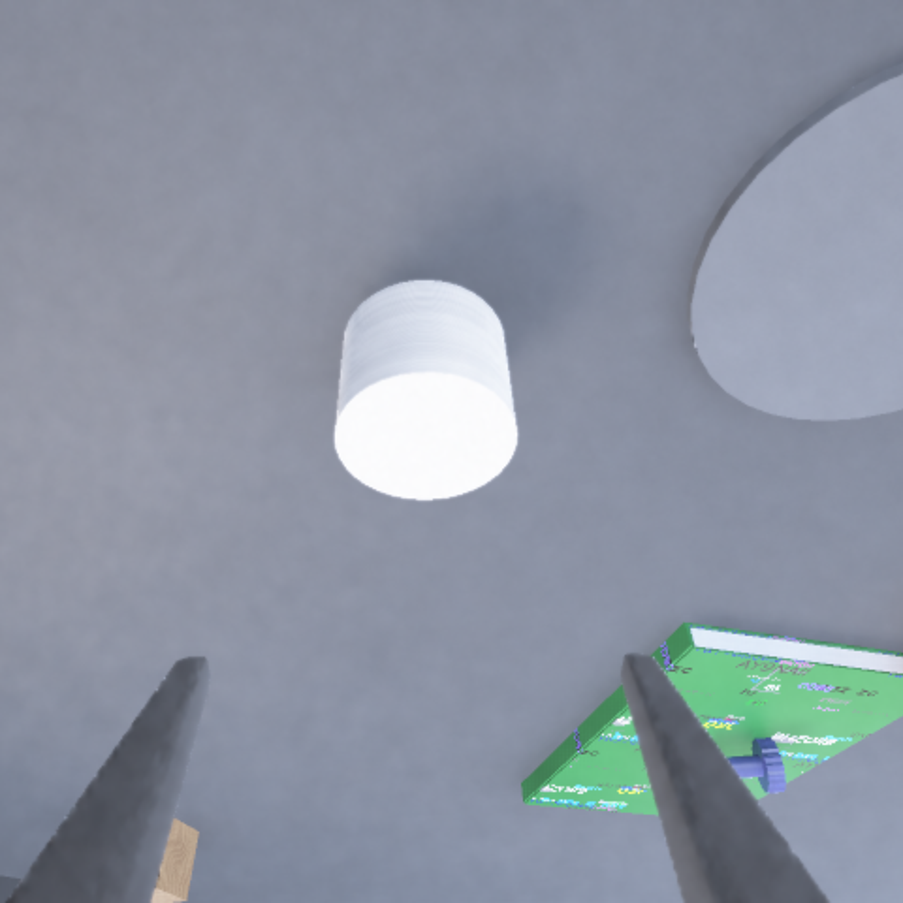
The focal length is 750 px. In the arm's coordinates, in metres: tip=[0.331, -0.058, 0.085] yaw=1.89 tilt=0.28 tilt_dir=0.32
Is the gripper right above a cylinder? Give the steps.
Cylinder: pixel (424, 392)
Spot straight below the gripper: (414, 380)
Error right in the picture: about 0.003 m
Error up in the picture: about -0.004 m
Picture right, in the arm's axes = (cos(yaw), sin(yaw)) = (cos(1.89), sin(1.89)) = (-0.314, 0.949)
Picture up, in the arm's axes = (-sin(yaw), cos(yaw)) = (-0.949, -0.314)
Move = error right * picture right + error up * picture up = 0.003 * (-0.314, 0.949) + (-0.004) * (-0.949, -0.314) = (0.003, 0.004) m
Target = tip + move = (0.331, -0.058) + (0.003, 0.004) = (0.334, -0.054) m
Length of the move = sqrt(0.003^2 + 0.004^2) = 0.005 m
Lined up (within 0.02 m)? 0.005 < 0.02, so yes
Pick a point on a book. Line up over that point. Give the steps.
Book: pixel (740, 710)
Spot straight below the gripper: (414, 380)
Error right in the picture: about 0.146 m
Error up in the picture: about -0.221 m
Picture right, in the arm's axes = (cos(yaw), sin(yaw)) = (cos(1.89), sin(1.89)) = (-0.314, 0.949)
Picture up, in the arm's axes = (-sin(yaw), cos(yaw)) = (-0.949, -0.314)
Move = error right * picture right + error up * picture up = 0.146 * (-0.314, 0.949) + (-0.221) * (-0.949, -0.314) = (0.164, 0.208) m
Target = tip + move = (0.331, -0.058) + (0.164, 0.208) = (0.495, 0.150) m
Length of the move = sqrt(0.164^2 + 0.208^2) = 0.265 m
Lined up before the move (within 0.02 m)? 0.265 >= 0.02, so no
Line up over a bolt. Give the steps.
Bolt: pixel (762, 764)
Spot straight below the gripper: (414, 380)
Error right in the picture: about 0.163 m
Error up in the picture: about -0.251 m
Picture right, in the arm's axes = (cos(yaw), sin(yaw)) = (cos(1.89), sin(1.89)) = (-0.314, 0.949)
Picture up, in the arm's axes = (-sin(yaw), cos(yaw)) = (-0.949, -0.314)
Move = error right * picture right + error up * picture up = 0.163 * (-0.314, 0.949) + (-0.251) * (-0.949, -0.314) = (0.187, 0.234) m
Target = tip + move = (0.331, -0.058) + (0.187, 0.234) = (0.518, 0.176) m
Length of the move = sqrt(0.187^2 + 0.234^2) = 0.300 m
Lined up before the move (within 0.02 m)? 0.300 >= 0.02, so no
